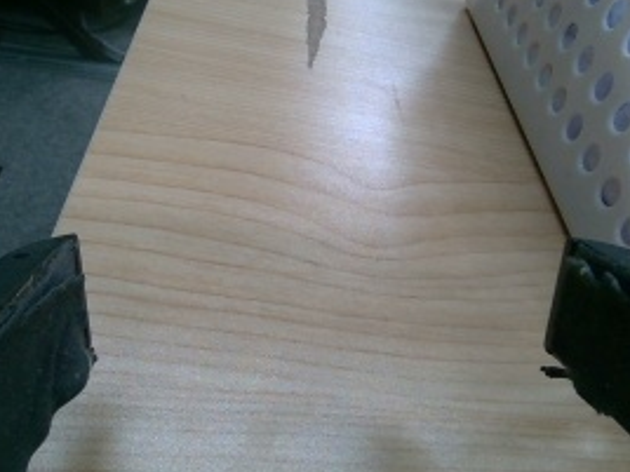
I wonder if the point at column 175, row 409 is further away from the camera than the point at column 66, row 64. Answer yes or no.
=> No
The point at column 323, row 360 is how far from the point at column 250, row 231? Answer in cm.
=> 4.4
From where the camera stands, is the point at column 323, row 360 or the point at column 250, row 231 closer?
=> point at column 323, row 360
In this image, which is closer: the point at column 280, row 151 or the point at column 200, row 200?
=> point at column 200, row 200
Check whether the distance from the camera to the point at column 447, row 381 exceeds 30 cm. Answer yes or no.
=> No
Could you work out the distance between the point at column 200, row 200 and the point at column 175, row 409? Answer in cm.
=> 6.4
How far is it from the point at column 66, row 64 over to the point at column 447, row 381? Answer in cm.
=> 134.0
